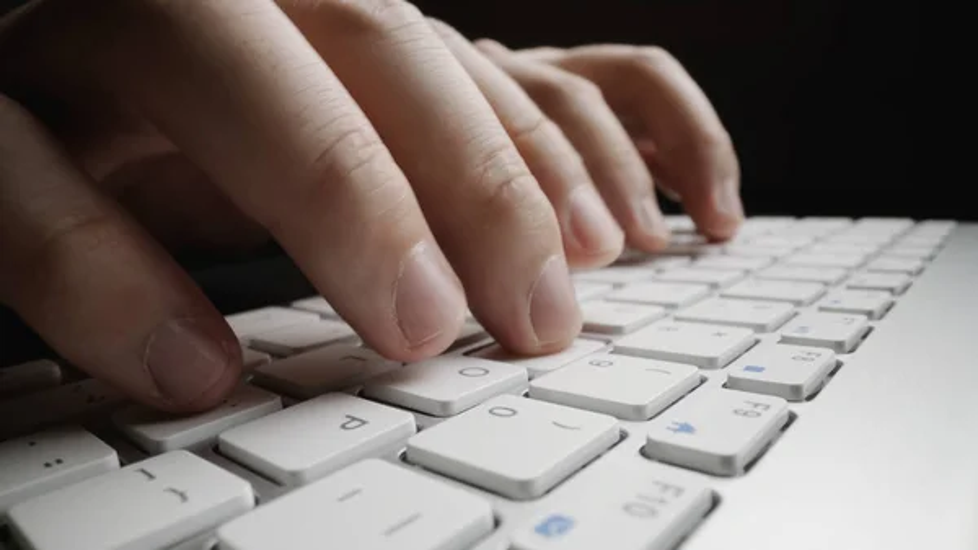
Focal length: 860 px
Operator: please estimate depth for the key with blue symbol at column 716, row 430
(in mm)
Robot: The depth is 77 mm.
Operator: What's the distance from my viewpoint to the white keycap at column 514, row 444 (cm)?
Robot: Roughly 7.5 cm.
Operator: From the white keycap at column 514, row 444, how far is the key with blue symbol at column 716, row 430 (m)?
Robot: It's about 0.018 m.
